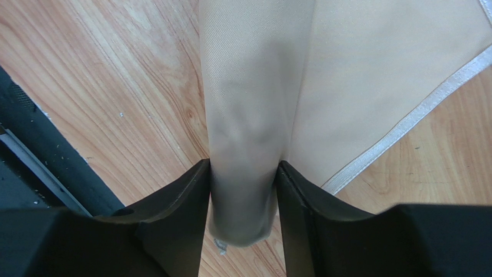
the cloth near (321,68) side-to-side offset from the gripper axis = Right by 4.9 cm.
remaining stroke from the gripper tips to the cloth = 4.8 cm.
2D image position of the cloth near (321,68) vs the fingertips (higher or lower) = Higher.
